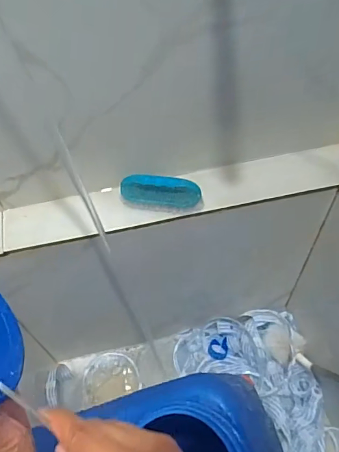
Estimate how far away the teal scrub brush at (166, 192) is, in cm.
62.6
